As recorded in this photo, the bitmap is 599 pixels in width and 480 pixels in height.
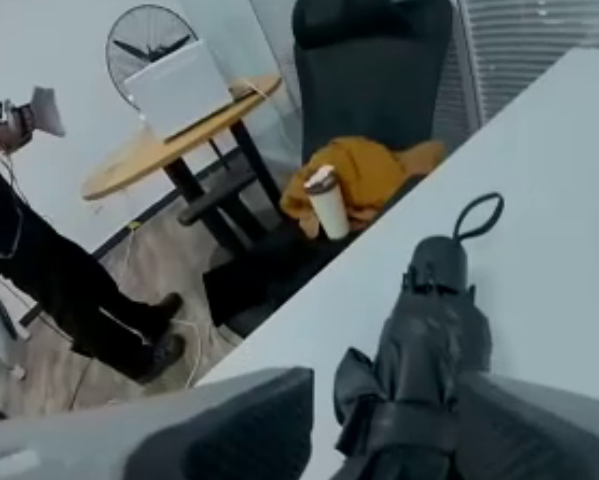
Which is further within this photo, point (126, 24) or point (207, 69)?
point (126, 24)

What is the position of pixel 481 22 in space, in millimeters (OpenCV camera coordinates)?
(415, -531, 598)

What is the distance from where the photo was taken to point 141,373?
1426 millimetres

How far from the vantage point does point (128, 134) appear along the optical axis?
8.138 ft

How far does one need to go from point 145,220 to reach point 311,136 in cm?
225.2

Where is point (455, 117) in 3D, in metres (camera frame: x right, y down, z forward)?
(0.465, -0.378, 0.867)

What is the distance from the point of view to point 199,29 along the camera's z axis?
2.132 metres

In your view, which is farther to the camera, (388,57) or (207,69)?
(207,69)

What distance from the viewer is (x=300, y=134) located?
73.74 inches

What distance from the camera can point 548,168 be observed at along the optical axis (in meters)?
0.267

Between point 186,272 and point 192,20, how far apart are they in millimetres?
1782

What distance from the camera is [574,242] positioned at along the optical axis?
0.202 meters

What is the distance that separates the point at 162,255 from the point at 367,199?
1840 millimetres

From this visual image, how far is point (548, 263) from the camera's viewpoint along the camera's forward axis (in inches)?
8.05

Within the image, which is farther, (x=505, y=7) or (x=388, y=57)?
(x=388, y=57)

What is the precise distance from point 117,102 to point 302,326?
108.39 inches

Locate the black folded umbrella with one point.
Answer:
(434, 311)

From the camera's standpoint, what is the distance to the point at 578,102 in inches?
12.50
